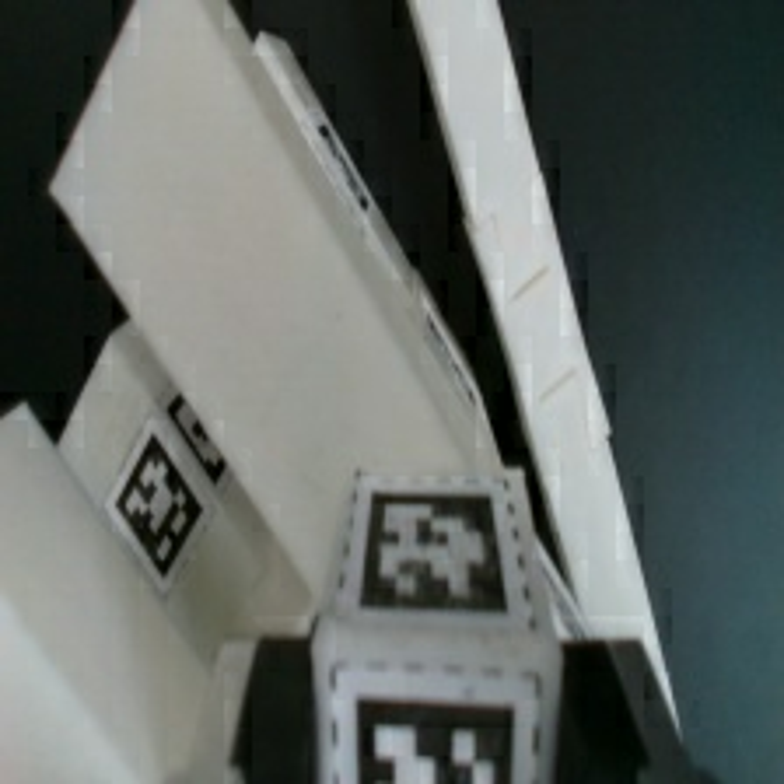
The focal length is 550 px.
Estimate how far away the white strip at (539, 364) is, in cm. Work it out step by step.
Physical size ≈ 2.2 cm
Edge pixels: (512, 372), (586, 352)
Apparent size = √((586 − 512)² + (372 − 352)²) = 77 px
Distance from the camera = focal length × physical size / apparent size = 550 × 2.2 / 77 = 15.7 cm
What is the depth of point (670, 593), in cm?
20.7
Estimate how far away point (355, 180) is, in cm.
17.7
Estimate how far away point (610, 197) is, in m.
0.187
